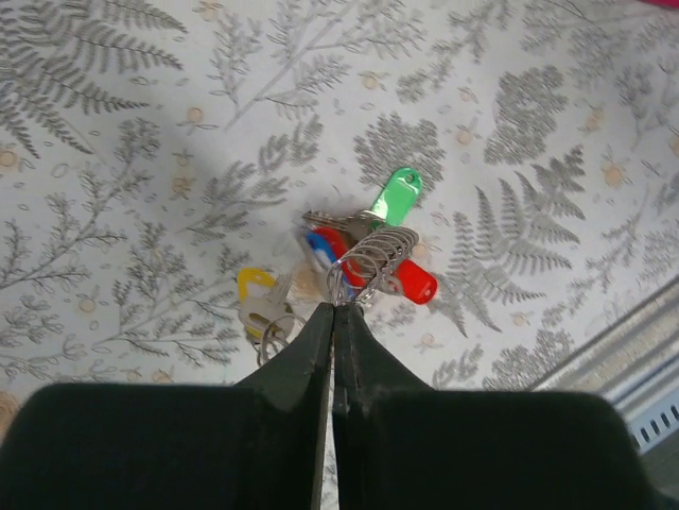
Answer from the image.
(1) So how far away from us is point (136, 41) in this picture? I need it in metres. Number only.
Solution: 0.227
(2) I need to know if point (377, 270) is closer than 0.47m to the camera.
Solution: yes
